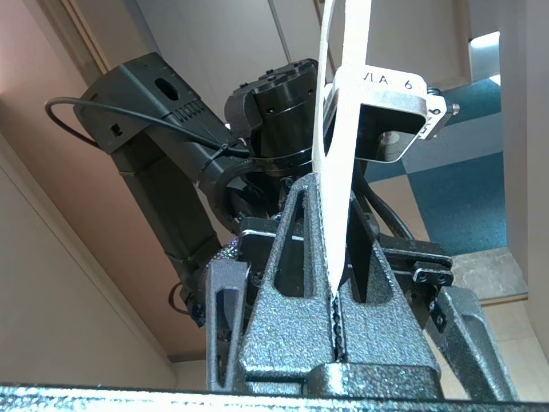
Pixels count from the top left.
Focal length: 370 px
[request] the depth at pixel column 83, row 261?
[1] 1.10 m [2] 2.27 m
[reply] [1] 1.10 m
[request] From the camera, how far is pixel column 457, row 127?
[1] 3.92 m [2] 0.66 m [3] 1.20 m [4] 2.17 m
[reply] [4] 2.17 m
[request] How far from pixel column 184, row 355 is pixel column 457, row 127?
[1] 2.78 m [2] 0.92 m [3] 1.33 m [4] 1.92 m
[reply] [4] 1.92 m
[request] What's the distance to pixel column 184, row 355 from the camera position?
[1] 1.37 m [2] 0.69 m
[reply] [1] 1.37 m
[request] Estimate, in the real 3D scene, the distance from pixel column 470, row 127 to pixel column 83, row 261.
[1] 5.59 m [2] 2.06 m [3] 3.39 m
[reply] [2] 2.06 m
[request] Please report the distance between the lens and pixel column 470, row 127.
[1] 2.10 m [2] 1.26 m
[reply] [1] 2.10 m
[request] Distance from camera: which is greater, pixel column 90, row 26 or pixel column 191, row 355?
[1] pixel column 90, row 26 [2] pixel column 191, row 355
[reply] [2] pixel column 191, row 355
